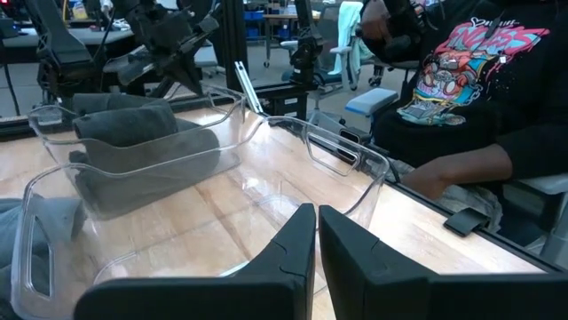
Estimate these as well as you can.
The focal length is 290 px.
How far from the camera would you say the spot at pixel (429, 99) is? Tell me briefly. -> 723mm.
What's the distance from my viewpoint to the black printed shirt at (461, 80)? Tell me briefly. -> Close to 656mm.
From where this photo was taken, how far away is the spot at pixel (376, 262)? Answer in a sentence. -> It's about 62mm away.
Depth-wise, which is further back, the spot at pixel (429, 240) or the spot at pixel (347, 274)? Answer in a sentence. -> That's the spot at pixel (429, 240).
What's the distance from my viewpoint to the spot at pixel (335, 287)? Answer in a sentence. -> It's roughly 83mm from the lens.
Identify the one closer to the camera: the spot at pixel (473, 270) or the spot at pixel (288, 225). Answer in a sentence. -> That would be the spot at pixel (288, 225).
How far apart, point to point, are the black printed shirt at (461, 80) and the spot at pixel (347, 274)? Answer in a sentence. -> They're about 735mm apart.
